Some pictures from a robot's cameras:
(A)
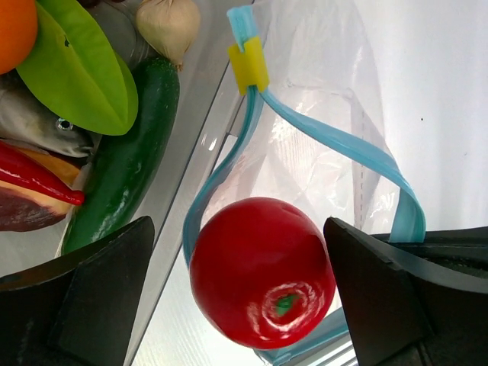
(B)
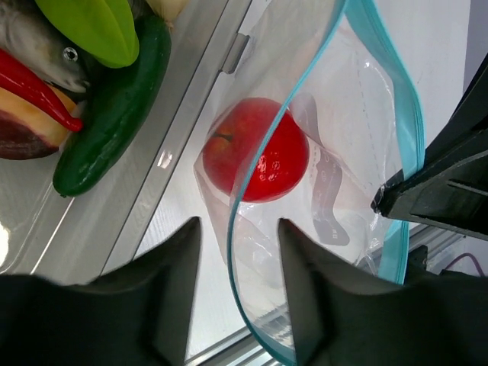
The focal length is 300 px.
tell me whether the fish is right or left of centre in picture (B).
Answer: left
